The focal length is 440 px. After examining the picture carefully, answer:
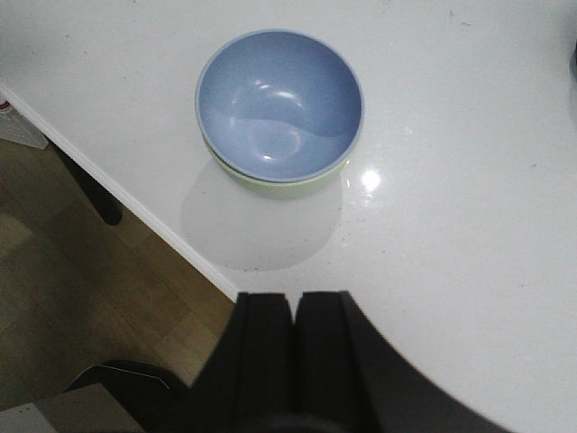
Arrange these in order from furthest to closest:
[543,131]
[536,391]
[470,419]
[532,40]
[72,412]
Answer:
[72,412] → [532,40] → [543,131] → [536,391] → [470,419]

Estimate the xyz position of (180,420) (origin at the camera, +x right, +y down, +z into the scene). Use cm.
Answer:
(-1.7, 3.5, 7.4)

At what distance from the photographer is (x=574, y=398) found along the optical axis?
31.5 cm

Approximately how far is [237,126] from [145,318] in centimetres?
88.2

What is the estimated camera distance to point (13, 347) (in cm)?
110.5

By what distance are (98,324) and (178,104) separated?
87.3cm

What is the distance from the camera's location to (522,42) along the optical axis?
1.596 ft

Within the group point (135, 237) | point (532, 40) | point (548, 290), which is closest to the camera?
point (548, 290)

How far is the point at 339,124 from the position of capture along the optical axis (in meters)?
0.39

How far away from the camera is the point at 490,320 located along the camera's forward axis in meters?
0.34

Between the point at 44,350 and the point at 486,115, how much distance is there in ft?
3.69

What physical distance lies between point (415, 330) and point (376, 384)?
0.921 feet

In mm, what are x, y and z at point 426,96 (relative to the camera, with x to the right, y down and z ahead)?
(143, -111, 451)

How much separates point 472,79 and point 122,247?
1.03m

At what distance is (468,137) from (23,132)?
1277 millimetres

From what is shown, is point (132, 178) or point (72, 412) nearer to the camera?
point (132, 178)

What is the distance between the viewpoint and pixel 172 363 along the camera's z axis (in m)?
1.09

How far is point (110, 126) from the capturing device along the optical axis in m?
0.44

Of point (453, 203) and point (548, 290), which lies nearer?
point (548, 290)

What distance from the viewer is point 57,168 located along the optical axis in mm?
1350

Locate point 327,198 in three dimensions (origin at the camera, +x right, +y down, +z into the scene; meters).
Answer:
(0.038, -0.007, 0.395)

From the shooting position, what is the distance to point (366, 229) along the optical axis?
0.38m

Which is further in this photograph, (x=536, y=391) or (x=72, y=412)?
(x=72, y=412)
